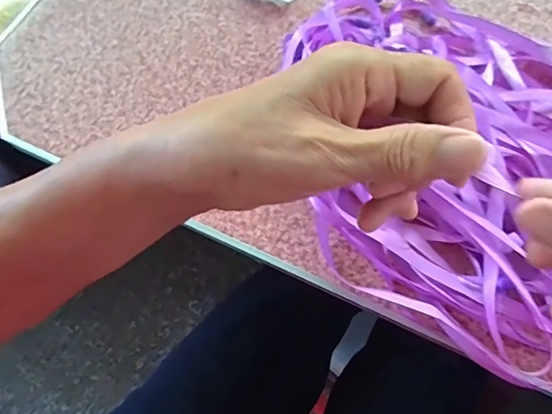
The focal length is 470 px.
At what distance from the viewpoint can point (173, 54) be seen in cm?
40.4

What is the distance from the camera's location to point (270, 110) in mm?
181

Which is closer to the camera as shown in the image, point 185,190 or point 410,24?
point 185,190

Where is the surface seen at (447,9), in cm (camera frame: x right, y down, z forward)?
(14.6, -16.8, 37.9)

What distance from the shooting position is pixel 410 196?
0.694 ft

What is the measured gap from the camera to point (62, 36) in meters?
0.423

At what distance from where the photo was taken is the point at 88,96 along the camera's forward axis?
40.2 centimetres

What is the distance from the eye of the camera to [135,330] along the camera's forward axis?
109.2 centimetres

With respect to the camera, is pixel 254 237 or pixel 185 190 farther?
pixel 254 237

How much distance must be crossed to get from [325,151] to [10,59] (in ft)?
1.186

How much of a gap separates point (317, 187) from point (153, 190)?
0.068 meters

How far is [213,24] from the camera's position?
0.410 m

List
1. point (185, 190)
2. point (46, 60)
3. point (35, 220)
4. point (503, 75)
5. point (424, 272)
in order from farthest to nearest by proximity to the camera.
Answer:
point (46, 60)
point (503, 75)
point (424, 272)
point (35, 220)
point (185, 190)

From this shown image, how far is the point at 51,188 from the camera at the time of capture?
0.731ft

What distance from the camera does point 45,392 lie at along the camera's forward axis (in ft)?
3.475

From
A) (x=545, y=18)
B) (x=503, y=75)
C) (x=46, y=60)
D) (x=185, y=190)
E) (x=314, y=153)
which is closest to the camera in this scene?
(x=314, y=153)

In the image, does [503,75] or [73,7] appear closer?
[503,75]

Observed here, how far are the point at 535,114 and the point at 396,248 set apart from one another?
14.1cm

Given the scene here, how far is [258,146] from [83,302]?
1.051 metres

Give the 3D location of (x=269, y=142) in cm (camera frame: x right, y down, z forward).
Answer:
(-0.2, -2.4, 17.7)

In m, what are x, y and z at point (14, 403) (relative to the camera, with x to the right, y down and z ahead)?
(-0.533, 0.403, 1.057)

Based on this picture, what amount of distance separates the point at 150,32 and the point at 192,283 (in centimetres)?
77.1

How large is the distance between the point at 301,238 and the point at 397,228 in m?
0.068
